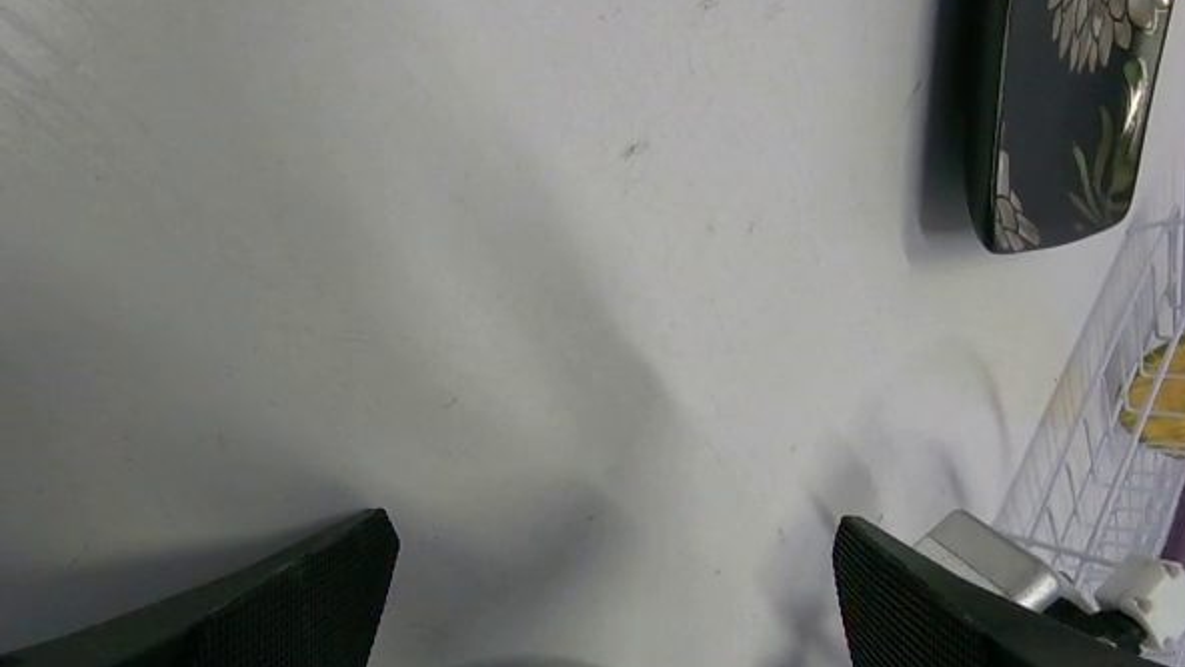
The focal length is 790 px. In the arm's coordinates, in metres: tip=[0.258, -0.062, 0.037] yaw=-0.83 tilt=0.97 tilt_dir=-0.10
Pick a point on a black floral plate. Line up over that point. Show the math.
Black floral plate: pixel (1073, 15)
Spot straight below the gripper: (508, 484)
Offset right in the picture ≈ 0.286 m
Offset up in the picture ≈ 0.134 m
Picture right, in the arm's axes = (cos(yaw), sin(yaw)) = (cos(-0.83), sin(-0.83)) = (0.675, -0.738)
Picture up, in the arm's axes = (-sin(yaw), cos(yaw)) = (0.738, 0.675)
Move = offset right · picture right + offset up · picture up = 0.286 · (0.675, -0.738) + 0.134 · (0.738, 0.675) = (0.292, -0.121) m
Goal = tip + move = (0.258, -0.062) + (0.292, -0.121) = (0.550, -0.183) m
Length of the move = √(0.292² + (-0.121)²) = 0.316 m
Already lined up (within 0.02 m)? 0.316 ≥ 0.02, so no
